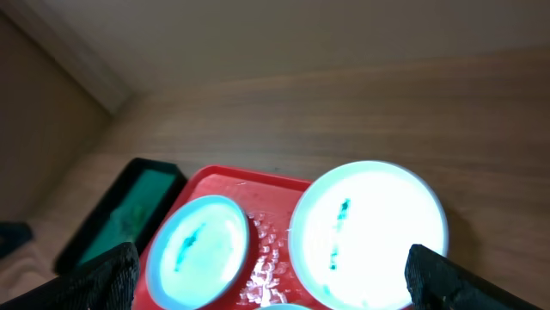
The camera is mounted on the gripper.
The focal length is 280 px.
I need to line up with the white plate at 369,210. How far sideways, in mm? Roughly is fine.
Answer: Right by 124 millimetres.
Determine the left-right offset of the red tray at 266,194 from the fingertips. Give it in mm. Roughly is fine.
Answer: Left by 12 millimetres.
How much more must the gripper move forward for its fingers to be level with the red tray at 266,194, in mm? Roughly is fine.
Answer: 324 millimetres.
how much further forward from the jaw tips to the white plate at 369,210
Give it in mm. Roughly is fine.
Answer: 225 millimetres.
